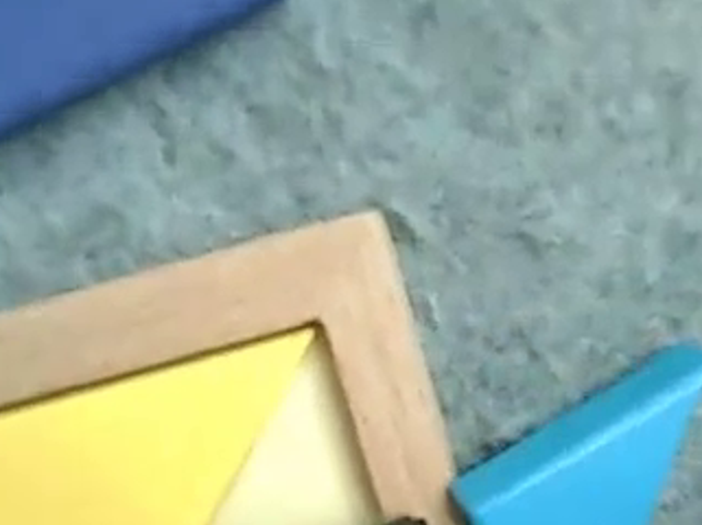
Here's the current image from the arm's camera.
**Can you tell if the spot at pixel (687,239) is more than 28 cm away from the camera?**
no

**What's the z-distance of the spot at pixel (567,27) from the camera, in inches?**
4.6 in, roughly.

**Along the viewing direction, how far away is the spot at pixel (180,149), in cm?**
Estimated at 12.3 cm.

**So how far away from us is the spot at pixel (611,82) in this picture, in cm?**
11.7 cm, roughly.

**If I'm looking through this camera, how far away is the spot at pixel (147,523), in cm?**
It's about 12.0 cm away.

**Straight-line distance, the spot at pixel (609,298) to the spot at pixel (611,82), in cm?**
Around 2.6 cm, point to point.

